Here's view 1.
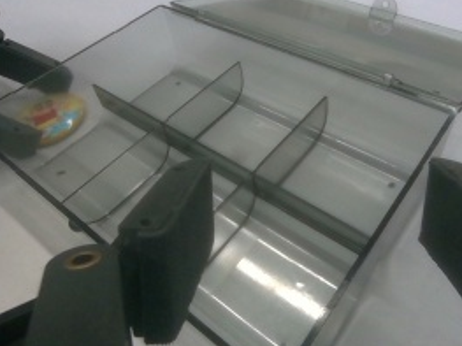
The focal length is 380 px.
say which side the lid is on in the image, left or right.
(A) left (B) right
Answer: (B) right
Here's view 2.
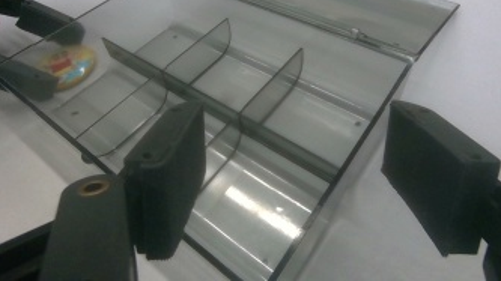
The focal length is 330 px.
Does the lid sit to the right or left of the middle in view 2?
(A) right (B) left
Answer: (A) right
